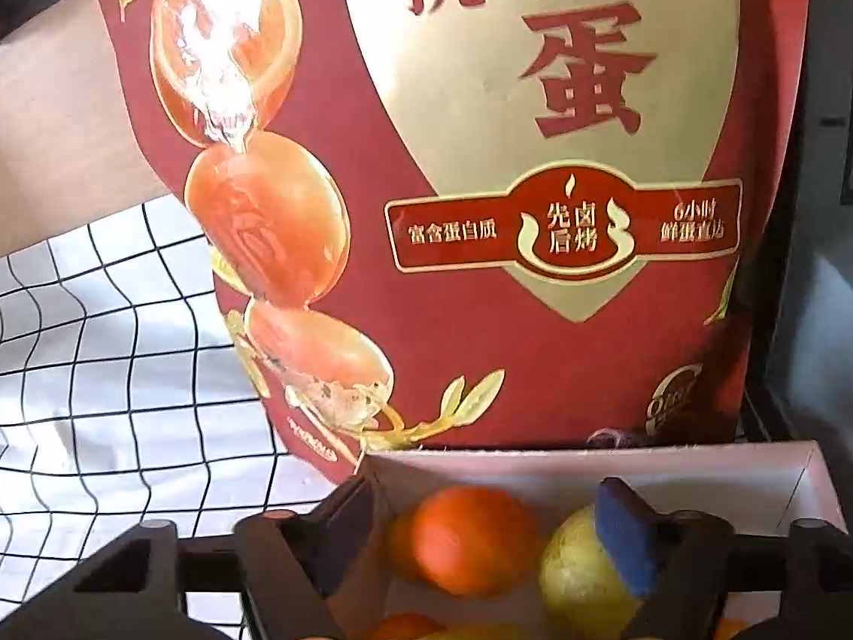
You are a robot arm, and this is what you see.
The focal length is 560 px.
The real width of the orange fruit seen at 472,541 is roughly 5.1 cm.
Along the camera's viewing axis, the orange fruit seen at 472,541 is 20.7 cm out.
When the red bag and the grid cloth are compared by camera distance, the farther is the grid cloth.
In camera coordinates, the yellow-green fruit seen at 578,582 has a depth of 18.8 cm.
